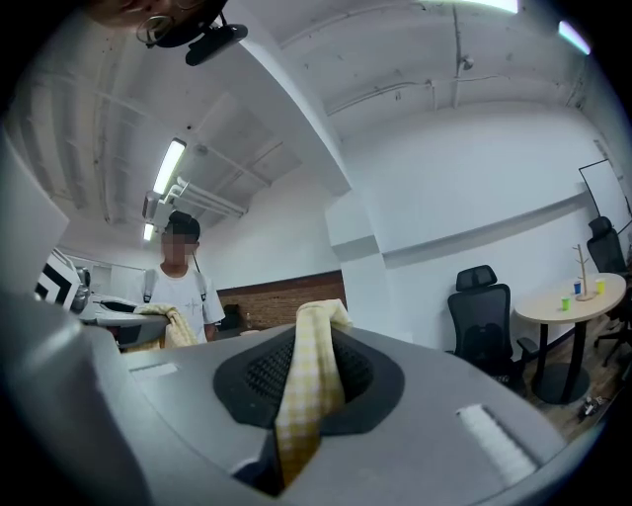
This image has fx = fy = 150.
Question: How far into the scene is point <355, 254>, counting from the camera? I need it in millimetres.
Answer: 1393 mm

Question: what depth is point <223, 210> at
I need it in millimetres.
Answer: 2398 mm

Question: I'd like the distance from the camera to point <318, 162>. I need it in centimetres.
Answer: 106.8 cm

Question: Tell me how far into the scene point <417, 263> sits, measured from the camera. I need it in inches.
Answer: 50.4 in

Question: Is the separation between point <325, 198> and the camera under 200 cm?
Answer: yes

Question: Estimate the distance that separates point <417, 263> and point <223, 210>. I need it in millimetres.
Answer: 2991 mm

